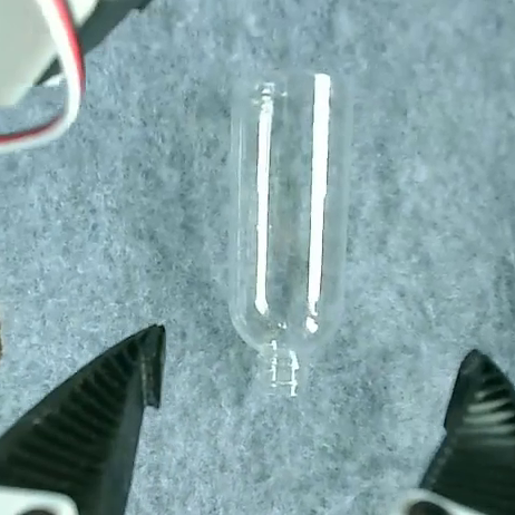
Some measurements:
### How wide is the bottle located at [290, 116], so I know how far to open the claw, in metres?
About 0.047 metres, judging by the image.

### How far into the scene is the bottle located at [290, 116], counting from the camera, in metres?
Estimated at 0.196 metres.

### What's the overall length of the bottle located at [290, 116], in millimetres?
Looks like 127 millimetres.

